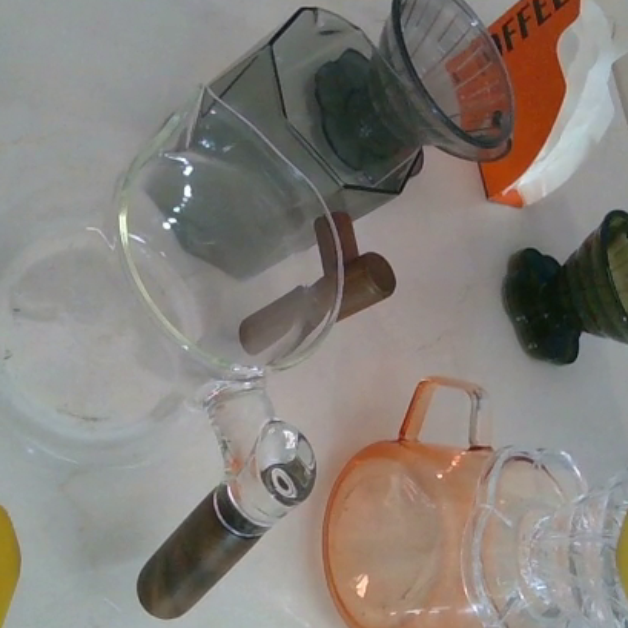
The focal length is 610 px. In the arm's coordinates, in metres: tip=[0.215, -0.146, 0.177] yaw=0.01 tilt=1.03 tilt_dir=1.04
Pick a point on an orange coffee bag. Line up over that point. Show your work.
Orange coffee bag: at (536, 79)
Going straight down, the gripper lands at: (15, 541)
Error right in the picture: about 0.283 m
Error up in the picture: about 0.310 m
Picture right, in the arm's axes = (cos(yaw), sin(yaw)) = (cos(0.01), sin(0.01)) = (1.000, 0.010)
Picture up, in the arm's axes = (-sin(yaw), cos(yaw)) = (-0.010, 1.000)
Move = error right * picture right + error up * picture up = 0.283 * (1.000, 0.010) + 0.310 * (-0.010, 1.000) = (0.280, 0.313) m
New position = tip + move = (0.215, -0.146) + (0.280, 0.313) = (0.495, 0.167) m
Length of the move = sqrt(0.280^2 + 0.313^2) = 0.420 m
Lined up before the move (within 0.02 m)? 0.420 >= 0.02, so no
